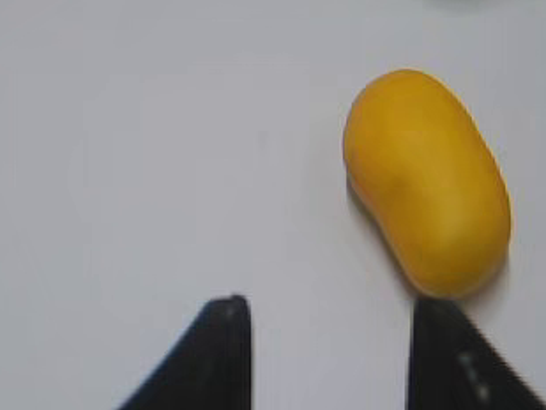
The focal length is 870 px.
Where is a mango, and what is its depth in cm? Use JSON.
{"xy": [421, 167], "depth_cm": 37.8}
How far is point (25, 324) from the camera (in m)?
0.386
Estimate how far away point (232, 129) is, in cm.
46.2
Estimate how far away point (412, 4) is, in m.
0.529
